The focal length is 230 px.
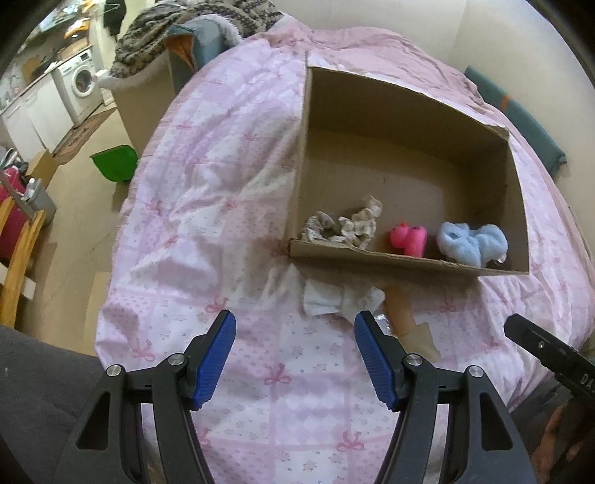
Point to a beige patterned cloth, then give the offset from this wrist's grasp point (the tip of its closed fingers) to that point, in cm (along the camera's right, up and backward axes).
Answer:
[349, 223], offset (5.5, 6.5, -9.3)

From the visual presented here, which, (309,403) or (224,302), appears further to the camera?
(224,302)

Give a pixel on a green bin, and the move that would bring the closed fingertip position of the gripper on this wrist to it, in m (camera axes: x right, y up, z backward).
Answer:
[115,164], offset (-0.812, 0.437, -0.608)

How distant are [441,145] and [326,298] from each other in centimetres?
26.5

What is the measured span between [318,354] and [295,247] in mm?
99

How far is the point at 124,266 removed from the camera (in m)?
0.215

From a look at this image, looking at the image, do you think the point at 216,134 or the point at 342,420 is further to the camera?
the point at 216,134

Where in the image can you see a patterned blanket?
[146, 43]

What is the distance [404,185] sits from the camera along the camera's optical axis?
0.873 feet

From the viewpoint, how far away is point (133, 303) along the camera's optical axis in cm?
18.3

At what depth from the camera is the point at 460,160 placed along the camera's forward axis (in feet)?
0.865

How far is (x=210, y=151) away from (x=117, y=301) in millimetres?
230

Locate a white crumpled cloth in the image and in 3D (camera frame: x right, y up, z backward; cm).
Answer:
[334, 299], at (3.5, -4.1, -19.8)

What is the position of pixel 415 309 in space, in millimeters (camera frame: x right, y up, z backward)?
(129, -61, -218)

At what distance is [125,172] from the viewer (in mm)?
807

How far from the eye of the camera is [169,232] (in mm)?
238

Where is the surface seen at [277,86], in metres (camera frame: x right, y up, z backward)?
(-0.039, 0.363, -0.405)

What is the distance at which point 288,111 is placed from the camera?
362 millimetres

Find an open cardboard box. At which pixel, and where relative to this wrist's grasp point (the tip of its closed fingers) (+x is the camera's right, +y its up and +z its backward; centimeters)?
(409, 111), offset (13.3, 19.9, -7.5)

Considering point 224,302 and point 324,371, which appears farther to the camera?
point 224,302

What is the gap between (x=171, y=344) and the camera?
17.6 cm

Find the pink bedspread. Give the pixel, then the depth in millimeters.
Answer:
[222, 185], 272 millimeters

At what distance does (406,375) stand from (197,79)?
49.7 centimetres
